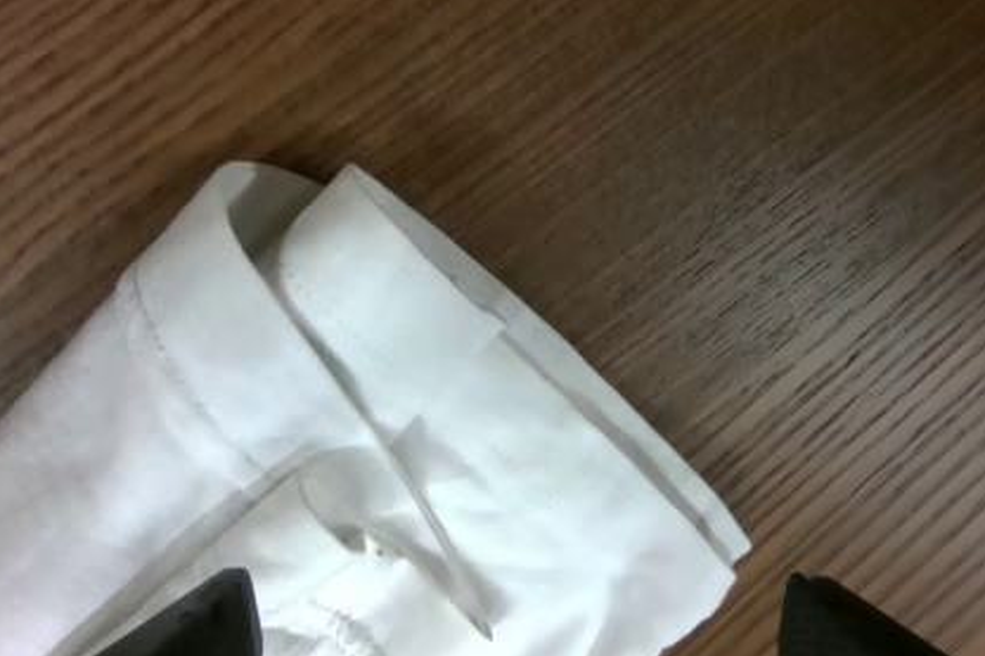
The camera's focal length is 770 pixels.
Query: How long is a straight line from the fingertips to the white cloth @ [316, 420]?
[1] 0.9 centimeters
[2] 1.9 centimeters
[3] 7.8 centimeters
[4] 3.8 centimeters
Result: 3
